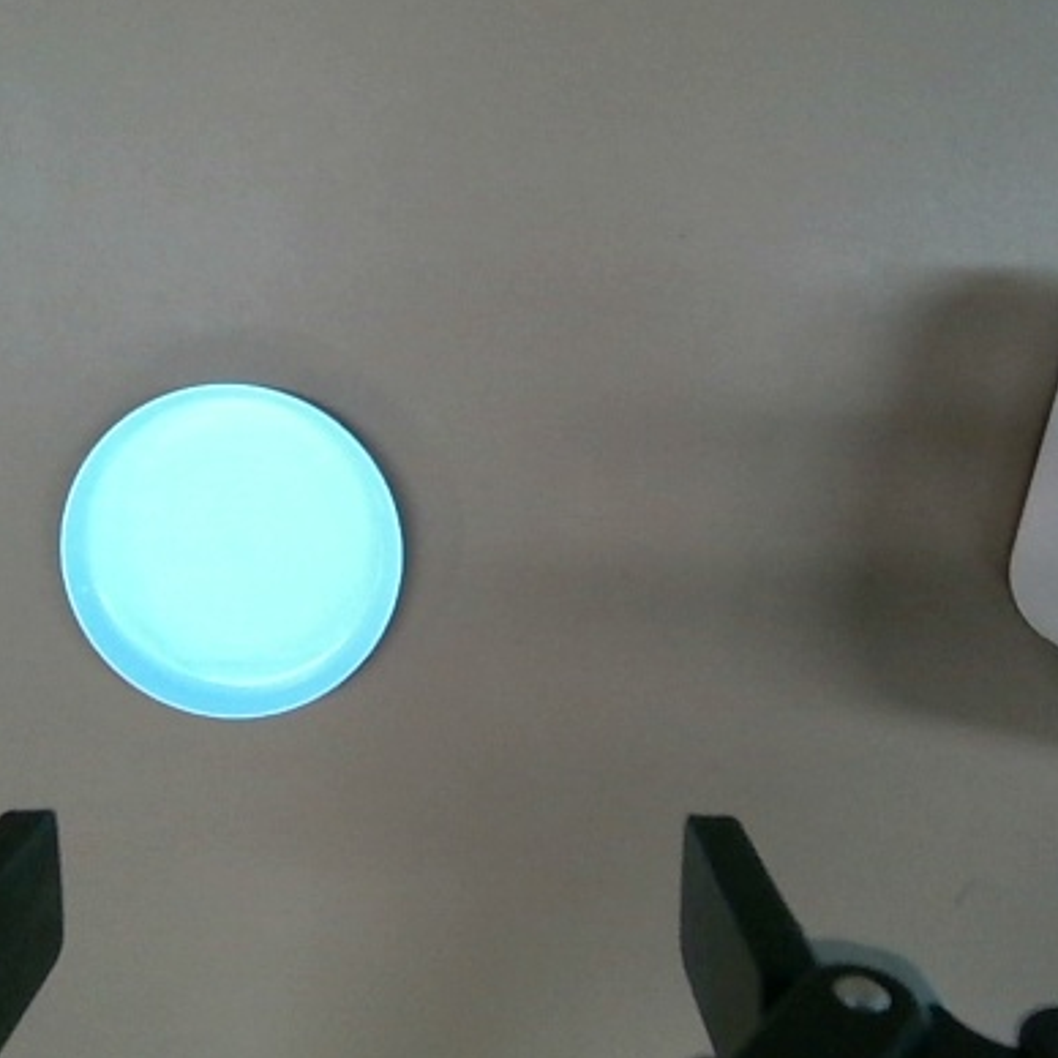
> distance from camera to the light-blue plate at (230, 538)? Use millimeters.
approximately 589 mm
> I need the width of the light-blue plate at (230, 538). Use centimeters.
approximately 18.7 cm
